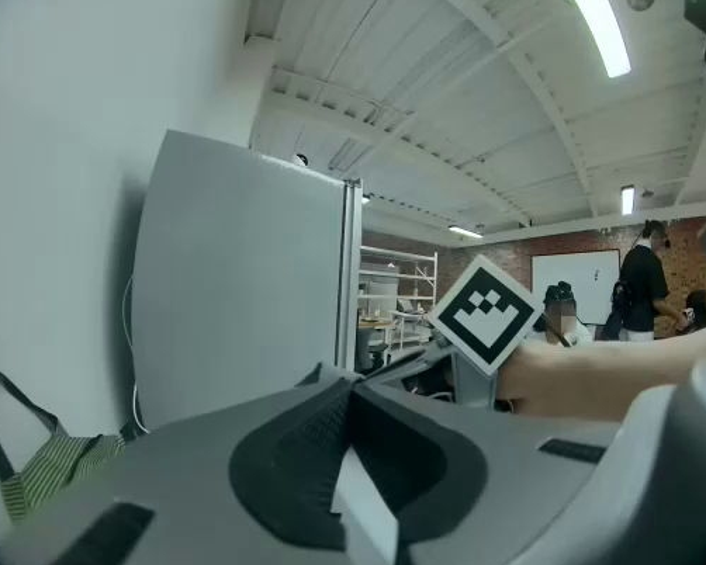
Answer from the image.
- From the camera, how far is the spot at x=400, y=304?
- 4.16 metres
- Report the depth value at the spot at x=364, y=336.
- 1.69 metres
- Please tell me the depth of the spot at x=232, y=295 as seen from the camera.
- 0.45 metres
